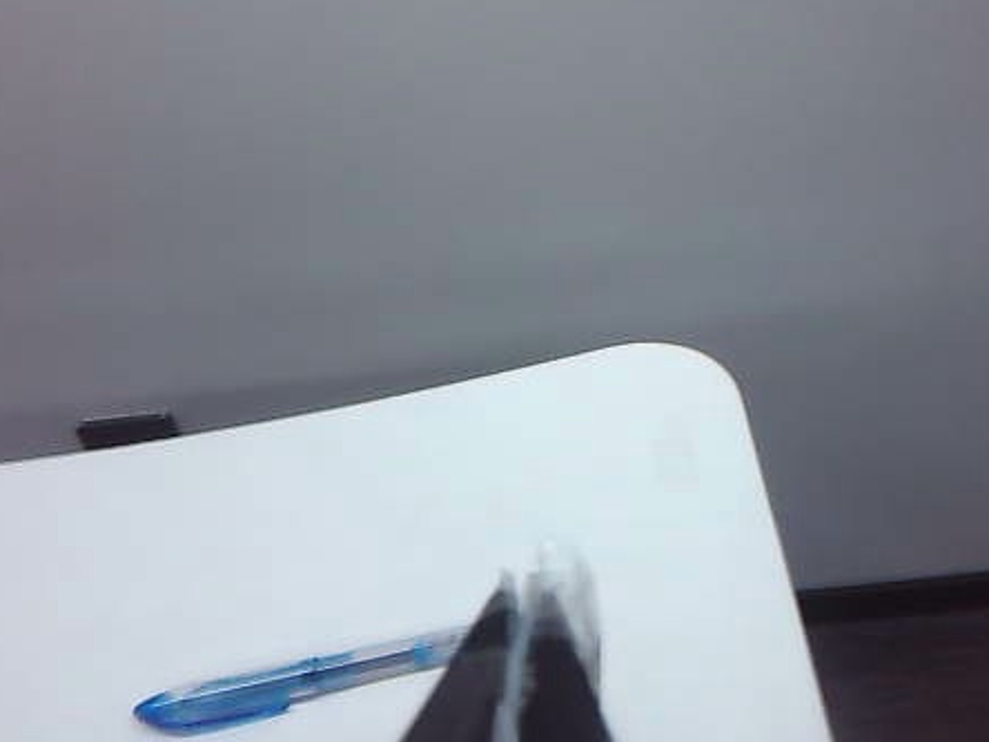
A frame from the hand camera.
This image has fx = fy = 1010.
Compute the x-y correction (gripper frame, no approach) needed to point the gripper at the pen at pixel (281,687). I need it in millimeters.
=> Left by 115 millimetres, then down by 264 millimetres
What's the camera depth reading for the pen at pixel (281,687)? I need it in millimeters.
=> About 379 millimetres
